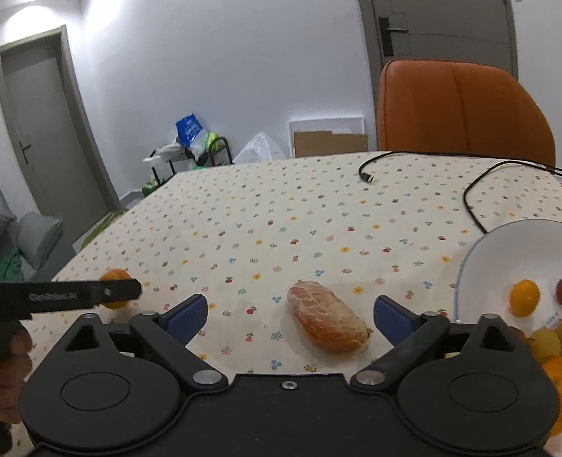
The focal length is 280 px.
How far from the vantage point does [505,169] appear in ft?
0.95

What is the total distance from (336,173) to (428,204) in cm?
14.4

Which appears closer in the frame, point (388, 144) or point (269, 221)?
point (269, 221)

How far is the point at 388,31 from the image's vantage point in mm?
1080

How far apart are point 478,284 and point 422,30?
1.48 m

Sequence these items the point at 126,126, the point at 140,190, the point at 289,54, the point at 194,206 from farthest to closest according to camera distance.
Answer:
the point at 140,190 → the point at 126,126 → the point at 289,54 → the point at 194,206

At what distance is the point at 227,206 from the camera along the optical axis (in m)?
0.35

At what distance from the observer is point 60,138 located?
1801mm

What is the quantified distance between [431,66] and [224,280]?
0.56 meters

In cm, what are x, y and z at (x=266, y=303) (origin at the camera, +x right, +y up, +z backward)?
(-1.1, -5.6, -20.3)

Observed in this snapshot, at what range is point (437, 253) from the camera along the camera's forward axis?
20.4 cm

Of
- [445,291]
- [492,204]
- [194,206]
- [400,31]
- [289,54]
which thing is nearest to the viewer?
[445,291]

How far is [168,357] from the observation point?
6.2 cm

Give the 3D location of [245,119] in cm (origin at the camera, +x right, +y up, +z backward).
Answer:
(-22.9, 69.0, -166.6)

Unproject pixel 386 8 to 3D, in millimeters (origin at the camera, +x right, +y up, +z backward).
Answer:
(521, 1122, -1005)

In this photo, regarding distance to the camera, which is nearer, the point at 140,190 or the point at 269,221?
the point at 269,221

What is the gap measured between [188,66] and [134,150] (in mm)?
977

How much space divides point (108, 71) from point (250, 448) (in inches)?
104.44

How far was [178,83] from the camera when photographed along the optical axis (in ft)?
5.43

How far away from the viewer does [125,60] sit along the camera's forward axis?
5.431 feet

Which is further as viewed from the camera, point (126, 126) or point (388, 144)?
point (126, 126)

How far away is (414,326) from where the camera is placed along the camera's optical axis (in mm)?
86

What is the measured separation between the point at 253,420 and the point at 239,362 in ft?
0.43
